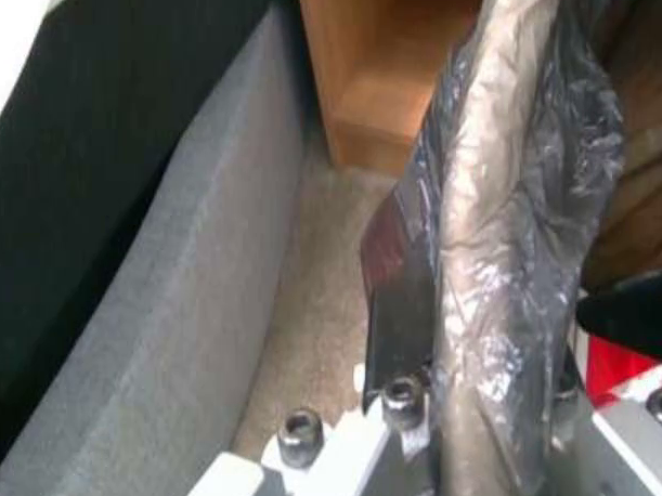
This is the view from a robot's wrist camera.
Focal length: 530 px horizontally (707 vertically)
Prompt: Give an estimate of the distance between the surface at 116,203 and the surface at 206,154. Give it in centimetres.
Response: 8.4 centimetres

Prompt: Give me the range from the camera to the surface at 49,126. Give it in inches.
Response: 13.8 inches

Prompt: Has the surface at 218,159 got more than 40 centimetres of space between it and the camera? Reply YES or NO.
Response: YES

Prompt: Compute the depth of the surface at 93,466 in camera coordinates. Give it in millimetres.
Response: 379 millimetres

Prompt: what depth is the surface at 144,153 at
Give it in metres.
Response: 0.433 metres

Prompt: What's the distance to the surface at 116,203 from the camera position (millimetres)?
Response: 418 millimetres

